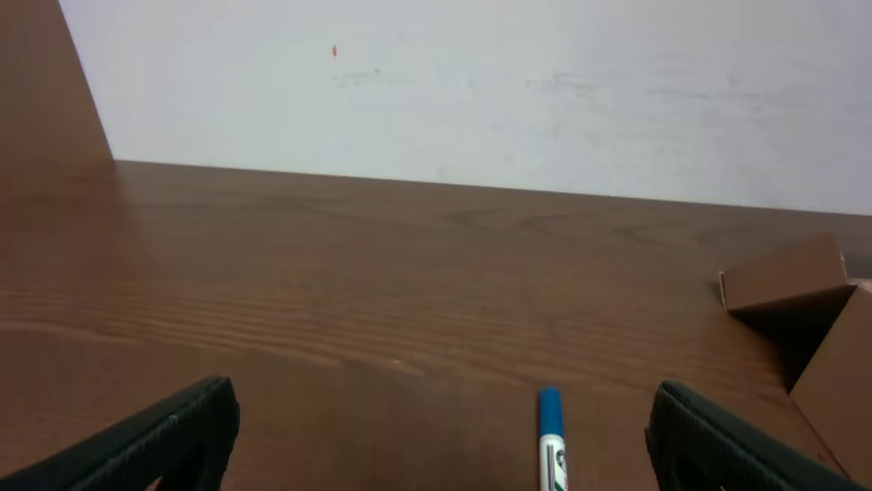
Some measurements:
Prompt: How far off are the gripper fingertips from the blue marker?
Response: approx 0.196 metres

